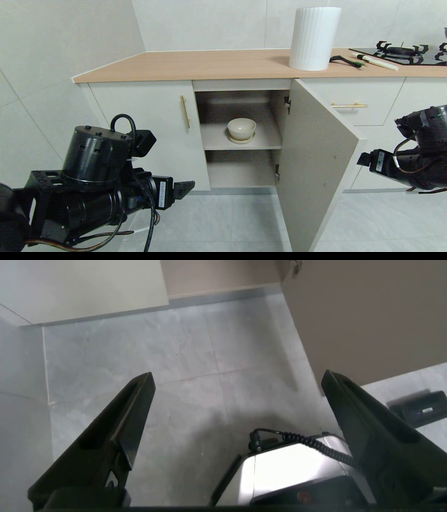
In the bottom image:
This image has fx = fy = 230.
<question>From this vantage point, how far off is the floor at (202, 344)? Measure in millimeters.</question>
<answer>840 mm</answer>
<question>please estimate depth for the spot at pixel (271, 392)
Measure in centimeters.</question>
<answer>83.1 cm</answer>
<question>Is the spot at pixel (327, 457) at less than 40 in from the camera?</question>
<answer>Yes</answer>
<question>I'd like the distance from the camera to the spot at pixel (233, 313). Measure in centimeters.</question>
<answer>87.7 cm</answer>
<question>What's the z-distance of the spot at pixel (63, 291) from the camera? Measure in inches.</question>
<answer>22.8 in</answer>
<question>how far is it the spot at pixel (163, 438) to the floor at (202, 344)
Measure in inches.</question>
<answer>14.1 in</answer>
